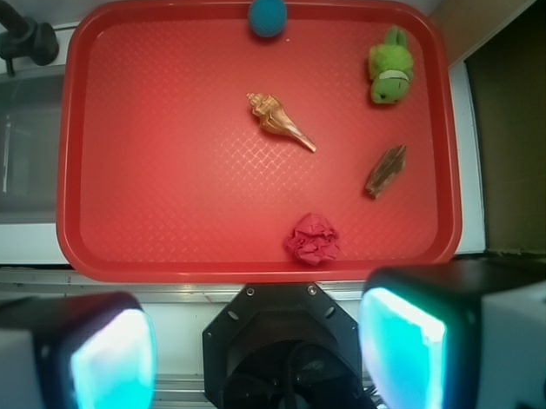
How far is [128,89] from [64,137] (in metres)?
0.08

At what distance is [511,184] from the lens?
28.0 centimetres

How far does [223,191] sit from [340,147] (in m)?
0.13

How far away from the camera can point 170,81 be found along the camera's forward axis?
29.3cm

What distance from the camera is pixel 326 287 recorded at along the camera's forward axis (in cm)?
27.9

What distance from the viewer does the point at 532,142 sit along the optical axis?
0.835 feet

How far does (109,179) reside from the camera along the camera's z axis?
0.28m

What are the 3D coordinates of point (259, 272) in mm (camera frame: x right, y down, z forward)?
(-12, 64, 269)

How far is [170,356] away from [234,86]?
0.932ft

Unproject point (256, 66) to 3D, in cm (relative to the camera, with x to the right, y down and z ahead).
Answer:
(-1.7, -14.6, 30.0)

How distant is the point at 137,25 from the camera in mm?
295

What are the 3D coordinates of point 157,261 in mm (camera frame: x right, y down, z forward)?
(-114, 57, 277)

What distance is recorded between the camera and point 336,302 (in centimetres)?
27.7

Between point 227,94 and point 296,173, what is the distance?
109 mm

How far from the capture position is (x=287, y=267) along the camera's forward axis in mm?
275

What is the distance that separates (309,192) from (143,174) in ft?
0.56

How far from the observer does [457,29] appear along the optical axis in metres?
0.28

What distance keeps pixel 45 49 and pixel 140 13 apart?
0.11 meters
